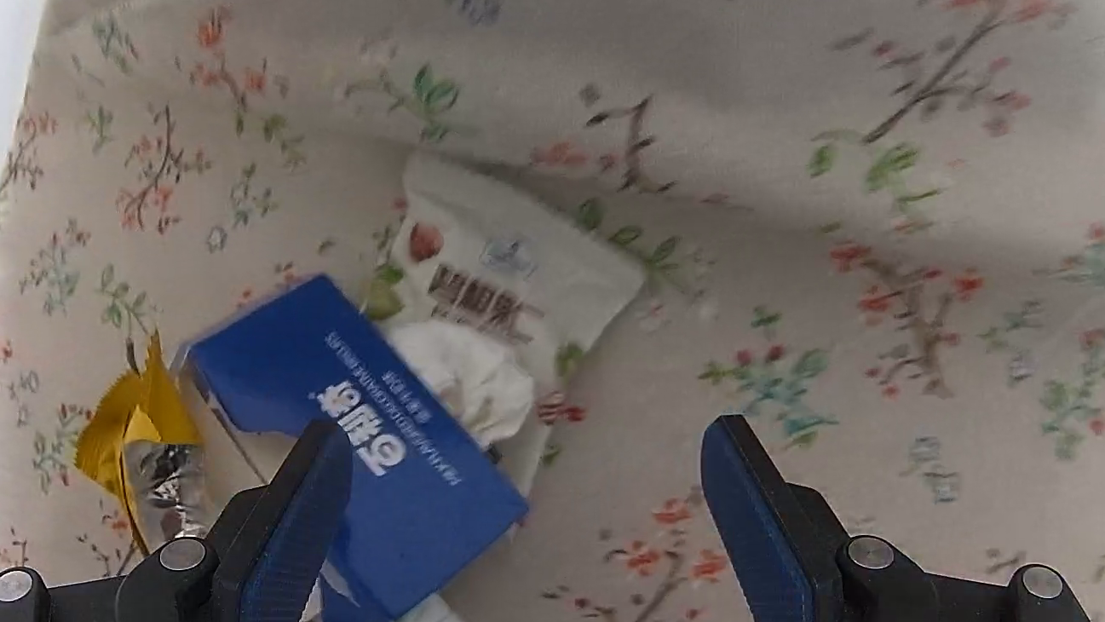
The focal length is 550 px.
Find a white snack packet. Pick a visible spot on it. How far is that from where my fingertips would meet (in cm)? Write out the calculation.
Where the fingertips would meet: pixel (536, 401), depth: about 12.9 cm
White snack packet: pixel (483, 256), depth: about 16.6 cm
Ahead = object depth - fingertip depth = 16.6 - 12.9 = 3.7 cm
Right of the fingertips: about -1.6 cm
Down from the fingertips: about -3.5 cm
Straight-line distance = sqrt(ahead^2 + right^2 + down^2) = sqrt(3.7^2 + (-1.6)^2 + (-3.5)^2) = 5.3 cm
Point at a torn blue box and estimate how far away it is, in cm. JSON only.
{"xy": [303, 356], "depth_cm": 13.6}
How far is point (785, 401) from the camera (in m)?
0.143
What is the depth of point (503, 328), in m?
0.162
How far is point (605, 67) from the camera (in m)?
0.112
